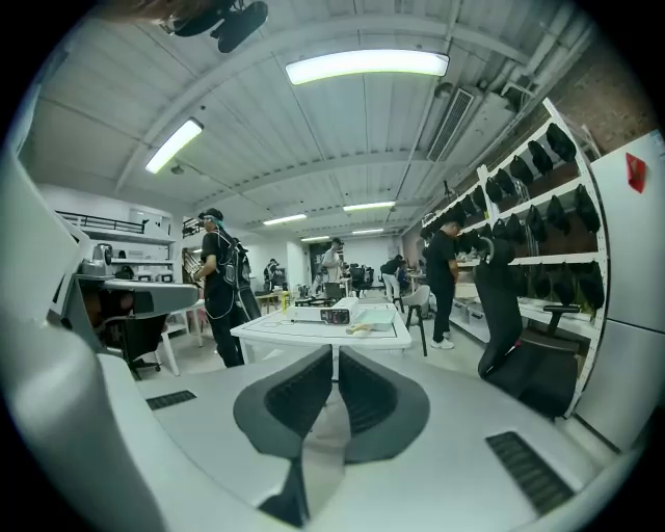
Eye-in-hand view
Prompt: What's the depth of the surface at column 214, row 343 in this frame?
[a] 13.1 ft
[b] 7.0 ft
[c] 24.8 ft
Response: [b]

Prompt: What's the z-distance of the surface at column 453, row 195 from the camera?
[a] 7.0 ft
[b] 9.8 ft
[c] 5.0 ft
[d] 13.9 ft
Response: [a]

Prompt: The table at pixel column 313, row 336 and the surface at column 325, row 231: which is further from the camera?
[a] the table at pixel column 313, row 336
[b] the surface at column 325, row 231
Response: [b]

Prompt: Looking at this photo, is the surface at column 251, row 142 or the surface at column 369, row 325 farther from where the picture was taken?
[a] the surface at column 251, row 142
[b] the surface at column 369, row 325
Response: [a]

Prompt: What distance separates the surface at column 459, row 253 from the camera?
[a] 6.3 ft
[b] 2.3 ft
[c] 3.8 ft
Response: [a]

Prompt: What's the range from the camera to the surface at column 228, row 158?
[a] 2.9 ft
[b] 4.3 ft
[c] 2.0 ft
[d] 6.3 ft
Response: [d]

